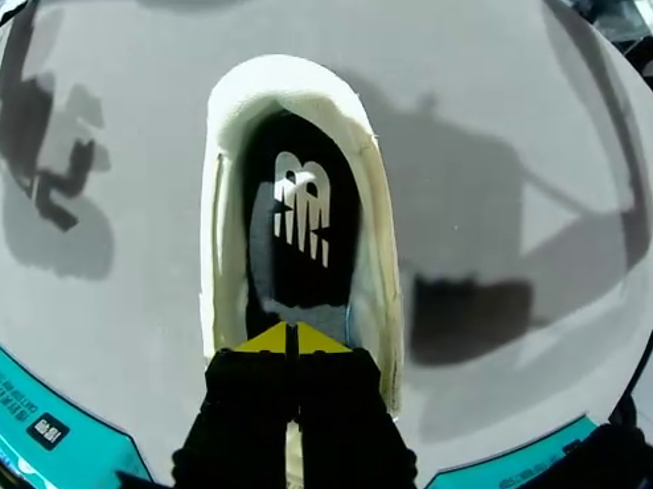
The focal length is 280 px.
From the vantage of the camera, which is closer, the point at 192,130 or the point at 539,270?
the point at 192,130

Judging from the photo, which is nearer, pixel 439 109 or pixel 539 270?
pixel 439 109

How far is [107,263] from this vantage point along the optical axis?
7.43 inches

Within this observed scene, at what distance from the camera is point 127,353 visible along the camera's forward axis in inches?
8.08

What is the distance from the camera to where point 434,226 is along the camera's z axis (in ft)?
0.628

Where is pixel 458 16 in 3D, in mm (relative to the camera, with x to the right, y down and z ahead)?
(119, -189, 159)

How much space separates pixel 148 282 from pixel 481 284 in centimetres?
26.9

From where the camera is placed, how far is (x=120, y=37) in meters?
0.149

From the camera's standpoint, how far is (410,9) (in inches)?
6.22

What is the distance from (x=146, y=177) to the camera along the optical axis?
0.177 meters

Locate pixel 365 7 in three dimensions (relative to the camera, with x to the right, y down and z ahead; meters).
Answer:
(0.035, -0.182, 0.158)

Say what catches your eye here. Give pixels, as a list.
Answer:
- dark insole (303, 225)

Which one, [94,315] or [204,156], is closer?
[204,156]

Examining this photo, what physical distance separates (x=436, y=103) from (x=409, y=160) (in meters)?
0.051

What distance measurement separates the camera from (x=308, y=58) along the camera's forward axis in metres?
0.166

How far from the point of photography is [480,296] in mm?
204

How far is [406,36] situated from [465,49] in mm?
53

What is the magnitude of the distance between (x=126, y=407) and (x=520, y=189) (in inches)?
17.85
